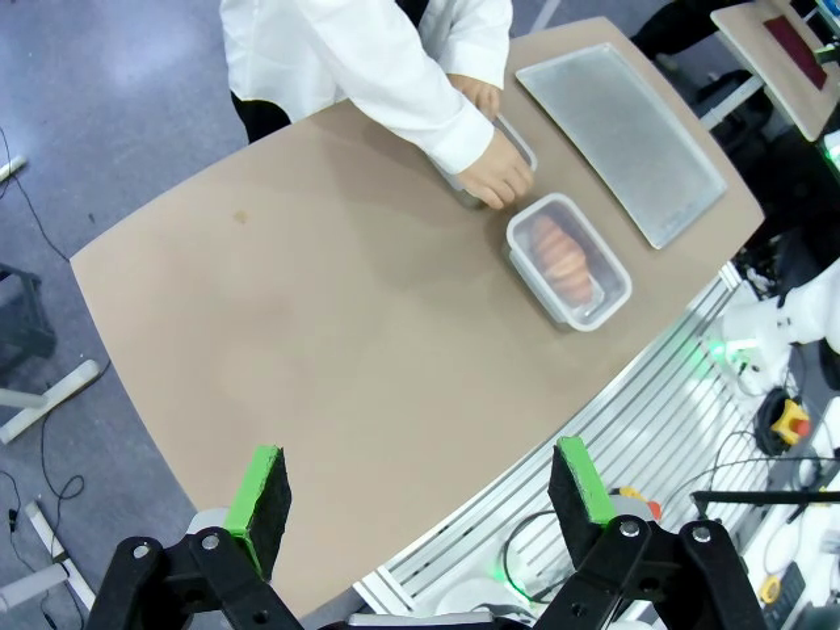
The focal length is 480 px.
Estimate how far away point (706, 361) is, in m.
0.89
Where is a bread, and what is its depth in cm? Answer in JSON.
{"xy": [561, 259], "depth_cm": 66.4}
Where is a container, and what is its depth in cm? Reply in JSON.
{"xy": [608, 274], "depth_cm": 67.4}
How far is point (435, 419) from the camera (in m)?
0.61
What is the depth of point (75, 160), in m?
1.45
